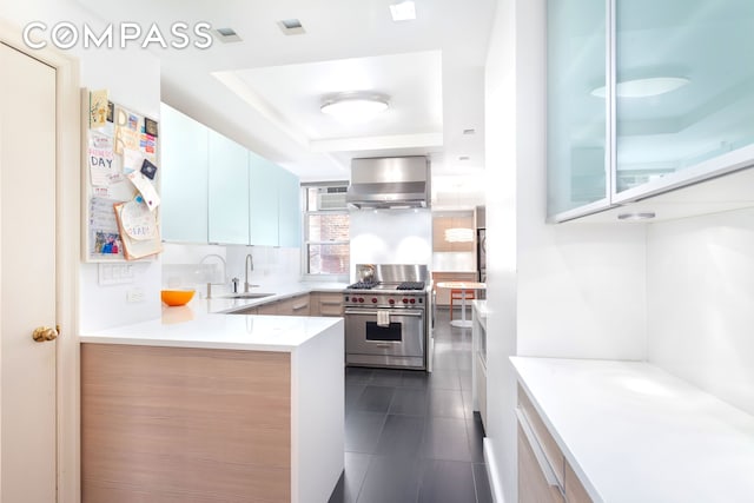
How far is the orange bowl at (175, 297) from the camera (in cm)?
271.3
